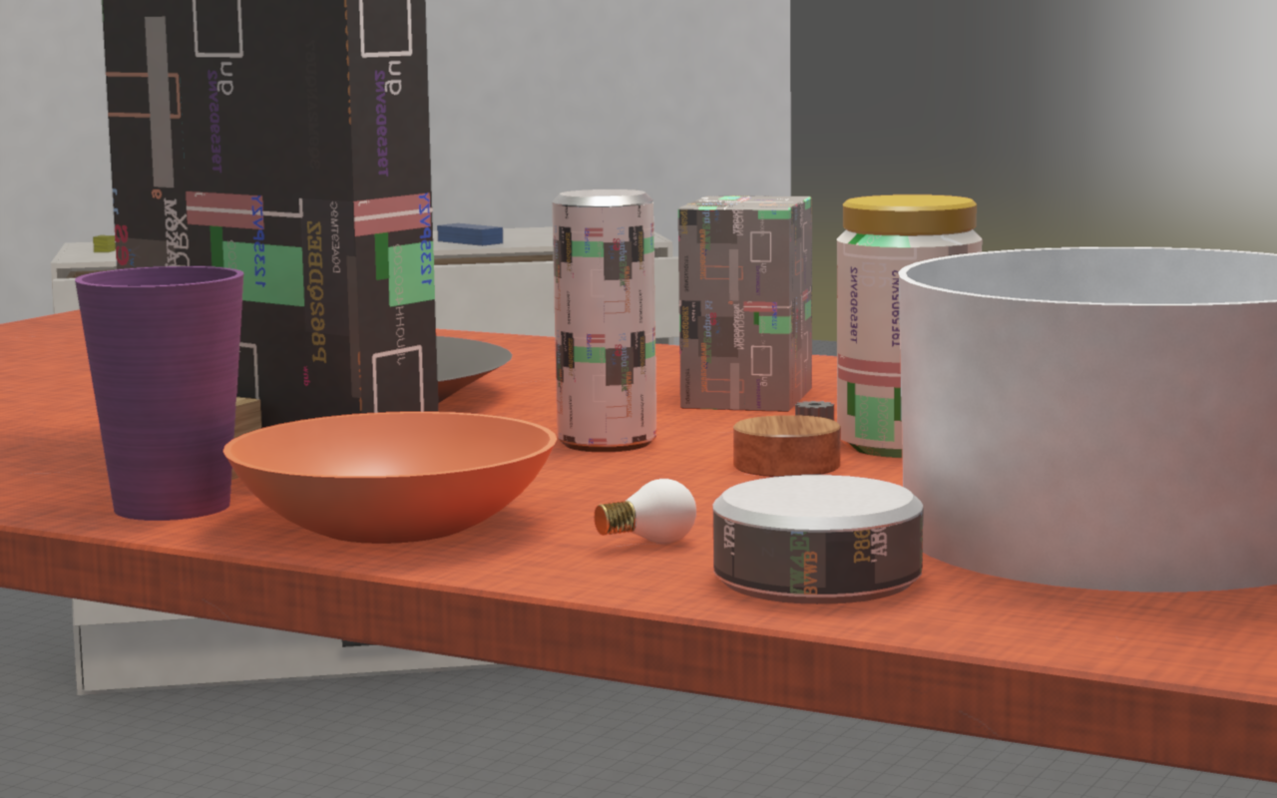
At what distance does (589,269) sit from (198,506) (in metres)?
0.242

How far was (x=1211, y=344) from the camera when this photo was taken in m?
0.867

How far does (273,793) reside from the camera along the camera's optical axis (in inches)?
103.34

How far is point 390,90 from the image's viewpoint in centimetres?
109.0

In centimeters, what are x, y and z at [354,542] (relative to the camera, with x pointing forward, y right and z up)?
(98.8, -12.5, -6.3)

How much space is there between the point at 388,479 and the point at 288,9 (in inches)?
10.75

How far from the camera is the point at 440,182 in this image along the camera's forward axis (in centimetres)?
498.9

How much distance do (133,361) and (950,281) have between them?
375mm

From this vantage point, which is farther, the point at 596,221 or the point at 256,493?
the point at 596,221

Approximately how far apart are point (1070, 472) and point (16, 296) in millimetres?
3424

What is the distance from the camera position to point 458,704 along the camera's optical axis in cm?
294.4

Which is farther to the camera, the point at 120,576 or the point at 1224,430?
the point at 120,576

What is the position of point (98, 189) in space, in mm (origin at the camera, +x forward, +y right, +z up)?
(4183, -1009, 392)

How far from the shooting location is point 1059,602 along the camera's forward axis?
2.866 ft

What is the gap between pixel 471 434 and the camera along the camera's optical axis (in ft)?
3.518

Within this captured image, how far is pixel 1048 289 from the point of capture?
1.058 meters

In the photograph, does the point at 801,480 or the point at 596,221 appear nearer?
the point at 801,480
